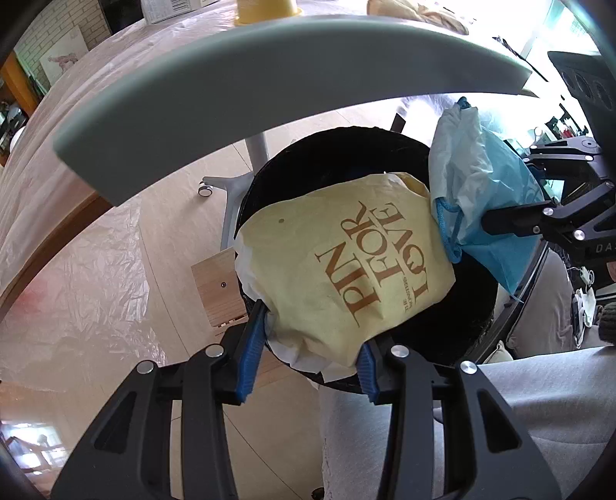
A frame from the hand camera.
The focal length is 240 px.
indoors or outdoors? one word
Indoors
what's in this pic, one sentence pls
A gripper with blue fingertips holds a pale yellow printed bag over a round black bin, while a second black gripper on the right holds a blue and white bag.
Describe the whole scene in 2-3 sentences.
Two black grippers hold bags by a black-lined round bin: a pale yellow one with brown lettering in the middle and a crumpled blue and white one on the right. A table covered in clear plastic curves across the upper left, with a shiny tan floor below. Someone in light grey trousers is at the lower right.
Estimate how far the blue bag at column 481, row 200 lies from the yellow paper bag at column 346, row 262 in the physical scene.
3 inches
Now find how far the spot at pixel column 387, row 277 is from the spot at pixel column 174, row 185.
49 inches
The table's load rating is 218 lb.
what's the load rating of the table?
218 lb
